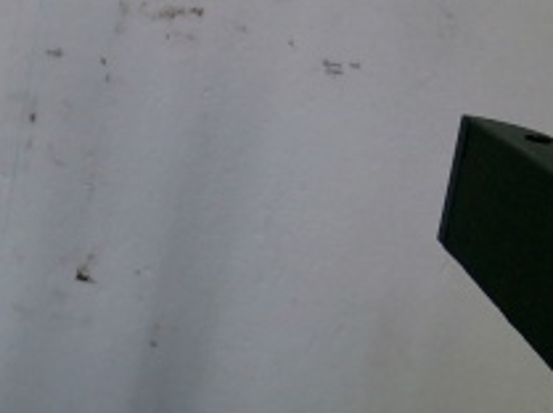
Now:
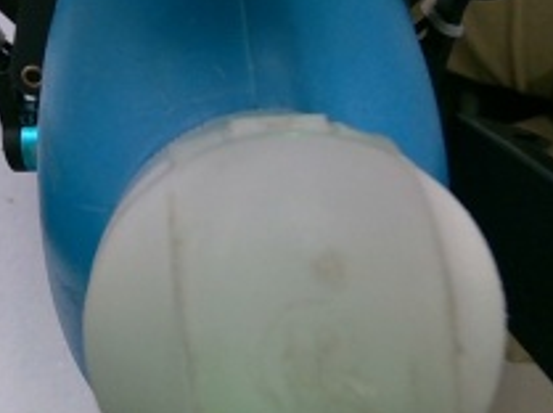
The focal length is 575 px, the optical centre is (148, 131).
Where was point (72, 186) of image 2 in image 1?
moved
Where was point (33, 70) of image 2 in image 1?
moved
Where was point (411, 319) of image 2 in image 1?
out of view
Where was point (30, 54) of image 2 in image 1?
moved
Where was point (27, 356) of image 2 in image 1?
[220, 219]
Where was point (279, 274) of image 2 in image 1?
out of view
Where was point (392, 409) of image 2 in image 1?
out of view
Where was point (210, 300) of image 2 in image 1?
out of view
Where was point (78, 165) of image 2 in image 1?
moved
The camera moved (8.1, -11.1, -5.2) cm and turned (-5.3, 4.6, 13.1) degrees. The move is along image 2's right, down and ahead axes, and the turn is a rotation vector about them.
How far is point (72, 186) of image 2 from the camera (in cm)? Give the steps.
In image 1: it moved, so can't triangulate
Depth ≈ 7.4 cm
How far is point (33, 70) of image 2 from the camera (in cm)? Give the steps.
In image 1: it moved, so can't triangulate
Depth ≈ 12.9 cm
